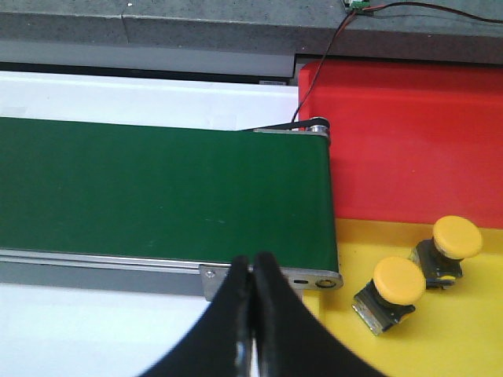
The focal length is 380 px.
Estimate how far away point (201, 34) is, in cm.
50.1
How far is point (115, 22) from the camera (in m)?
0.50
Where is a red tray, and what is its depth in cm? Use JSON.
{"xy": [416, 129], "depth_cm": 50.1}
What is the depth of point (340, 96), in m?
0.54
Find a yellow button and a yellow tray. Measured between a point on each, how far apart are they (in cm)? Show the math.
Yellow button: pixel (398, 279), depth ≈ 29.3 cm
Yellow tray: pixel (451, 337), depth ≈ 33.9 cm
Offset across the image ≈ 8.8 cm
Depth offset = 33.9 - 29.3 = 4.6 cm
Straight-line distance = sqrt(offset across the image^2 + depth offset^2) = sqrt(8.8^2 + 4.6^2) = 9.9 cm
